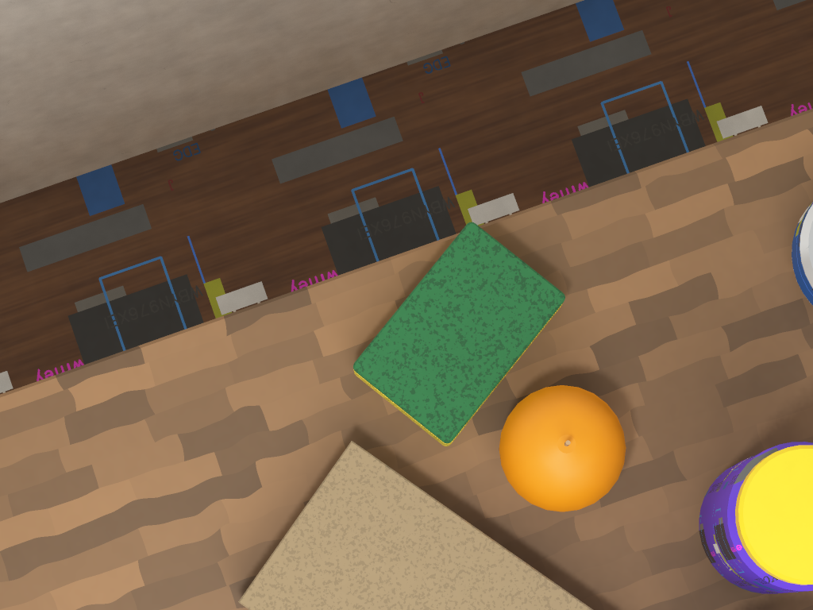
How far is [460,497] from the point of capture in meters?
1.29

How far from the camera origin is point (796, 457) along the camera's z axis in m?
1.16

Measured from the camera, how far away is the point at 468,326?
127.4cm

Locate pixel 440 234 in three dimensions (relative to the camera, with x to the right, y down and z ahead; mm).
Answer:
(33, -68, 2251)

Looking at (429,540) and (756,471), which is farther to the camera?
(429,540)

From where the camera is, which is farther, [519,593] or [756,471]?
[519,593]

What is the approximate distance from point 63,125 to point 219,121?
22.9 cm

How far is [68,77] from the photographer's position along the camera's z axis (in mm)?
1909

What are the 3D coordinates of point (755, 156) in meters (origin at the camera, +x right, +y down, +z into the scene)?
(0.199, -0.085, 1.316)

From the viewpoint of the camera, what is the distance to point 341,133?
2.26 m

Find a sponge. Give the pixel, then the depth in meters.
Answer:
(458, 333), 1.274 meters

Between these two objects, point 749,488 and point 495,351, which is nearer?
point 749,488

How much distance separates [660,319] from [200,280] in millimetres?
1001

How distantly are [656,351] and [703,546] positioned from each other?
11.2 cm

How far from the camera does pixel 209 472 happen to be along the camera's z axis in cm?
129.0

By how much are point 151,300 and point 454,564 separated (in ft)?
3.41

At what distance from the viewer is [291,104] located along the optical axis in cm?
226.8

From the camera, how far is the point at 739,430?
1.29m
